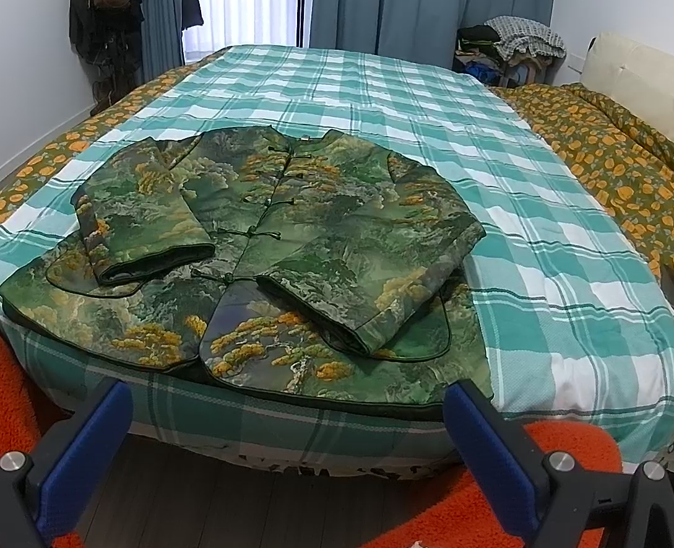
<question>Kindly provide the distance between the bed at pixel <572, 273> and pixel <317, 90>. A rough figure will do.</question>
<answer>About 95 centimetres.</answer>
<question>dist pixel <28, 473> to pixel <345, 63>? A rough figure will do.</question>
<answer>Roughly 179 centimetres.</answer>
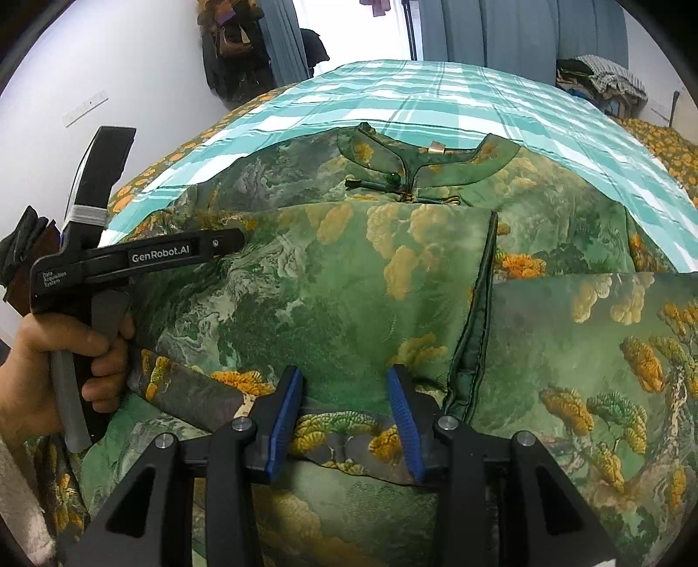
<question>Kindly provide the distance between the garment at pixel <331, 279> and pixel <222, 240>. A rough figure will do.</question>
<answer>About 9 centimetres.</answer>
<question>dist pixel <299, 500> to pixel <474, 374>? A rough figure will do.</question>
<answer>Roughly 8 centimetres.</answer>
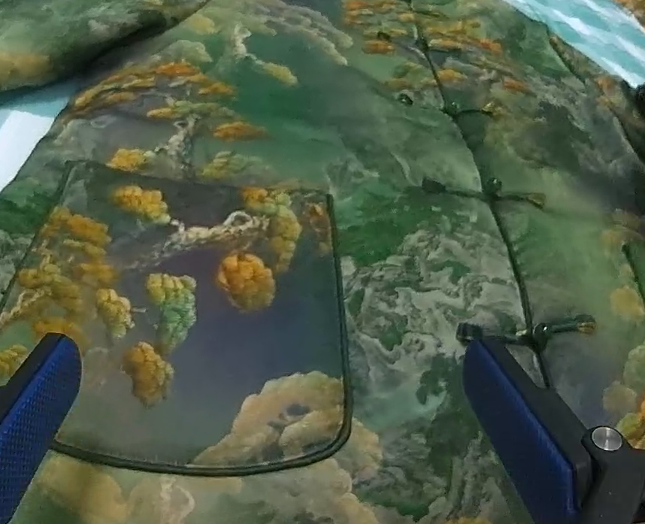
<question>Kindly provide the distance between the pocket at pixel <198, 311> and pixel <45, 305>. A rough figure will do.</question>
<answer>About 6 centimetres.</answer>
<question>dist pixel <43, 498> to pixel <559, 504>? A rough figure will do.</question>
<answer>Roughly 14 centimetres.</answer>
